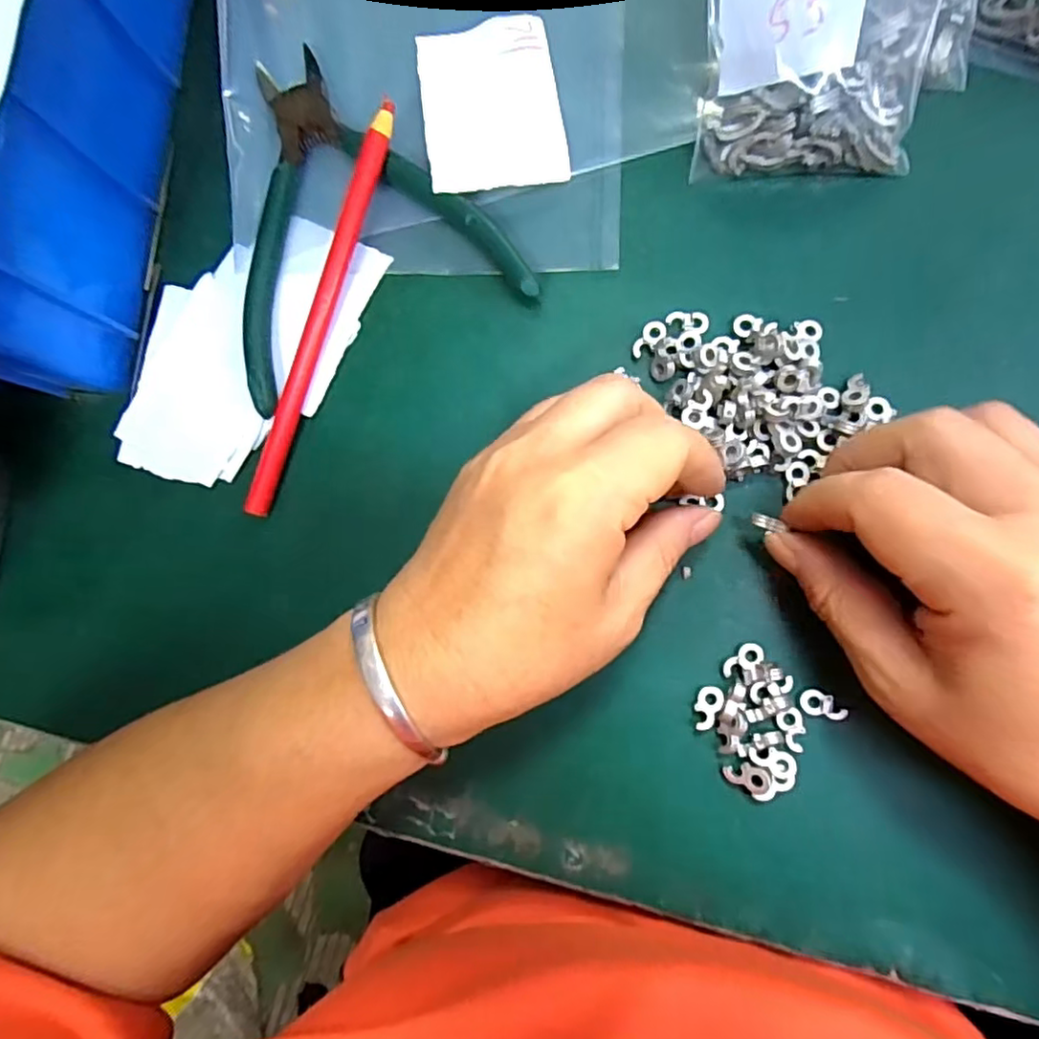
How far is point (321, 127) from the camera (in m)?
0.244
